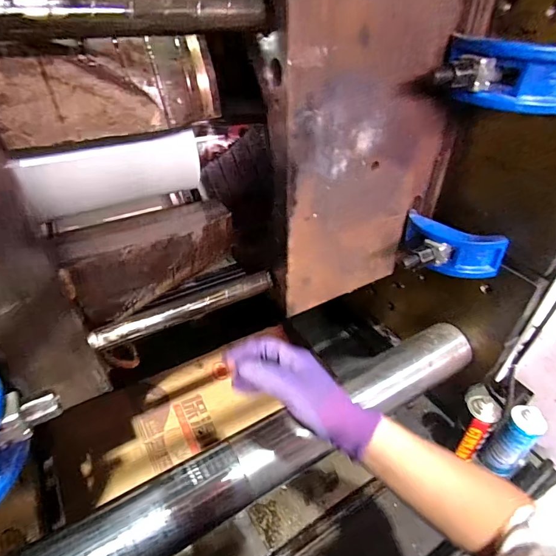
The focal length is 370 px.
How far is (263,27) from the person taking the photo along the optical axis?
450 mm

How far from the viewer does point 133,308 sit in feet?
2.03

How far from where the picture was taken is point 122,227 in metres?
0.62

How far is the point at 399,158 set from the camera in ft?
2.04

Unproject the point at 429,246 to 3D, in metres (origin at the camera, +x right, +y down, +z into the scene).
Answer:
(0.276, -0.056, 0.658)

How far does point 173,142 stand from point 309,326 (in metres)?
0.80

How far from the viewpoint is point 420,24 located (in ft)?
1.68

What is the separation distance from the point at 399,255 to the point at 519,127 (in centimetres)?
29.8

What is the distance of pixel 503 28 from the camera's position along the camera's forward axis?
0.55 m

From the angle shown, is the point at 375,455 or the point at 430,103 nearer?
the point at 375,455

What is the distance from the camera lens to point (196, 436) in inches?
46.23

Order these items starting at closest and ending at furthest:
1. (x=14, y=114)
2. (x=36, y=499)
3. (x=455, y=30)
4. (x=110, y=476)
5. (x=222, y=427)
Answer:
(x=14, y=114), (x=455, y=30), (x=36, y=499), (x=110, y=476), (x=222, y=427)

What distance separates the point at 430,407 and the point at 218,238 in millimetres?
687

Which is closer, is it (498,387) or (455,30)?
(455,30)

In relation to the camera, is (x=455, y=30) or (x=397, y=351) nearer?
(x=455, y=30)

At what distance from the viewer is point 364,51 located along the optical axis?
48.6cm

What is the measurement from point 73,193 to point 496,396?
0.96 m

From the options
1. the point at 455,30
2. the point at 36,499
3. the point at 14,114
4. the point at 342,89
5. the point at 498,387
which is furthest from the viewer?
the point at 498,387

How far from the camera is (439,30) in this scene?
1.749 feet

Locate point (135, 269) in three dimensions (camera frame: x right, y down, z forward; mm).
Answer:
(-211, -11, 583)

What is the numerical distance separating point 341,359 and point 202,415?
488 mm

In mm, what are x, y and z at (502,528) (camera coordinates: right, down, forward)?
(223, 249, 338)

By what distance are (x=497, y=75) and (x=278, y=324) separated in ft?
3.17
